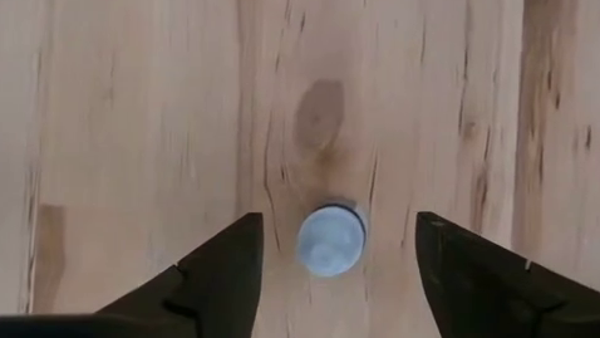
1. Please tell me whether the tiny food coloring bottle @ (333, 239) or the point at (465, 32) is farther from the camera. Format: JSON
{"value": "point at (465, 32)"}
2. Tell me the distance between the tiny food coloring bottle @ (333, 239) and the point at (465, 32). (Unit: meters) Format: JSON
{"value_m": 0.085}
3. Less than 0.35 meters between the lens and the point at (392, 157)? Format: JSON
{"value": true}
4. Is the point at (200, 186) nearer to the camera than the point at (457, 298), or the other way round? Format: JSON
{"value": "point at (457, 298)"}
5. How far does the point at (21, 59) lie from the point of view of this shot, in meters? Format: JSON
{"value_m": 0.165}
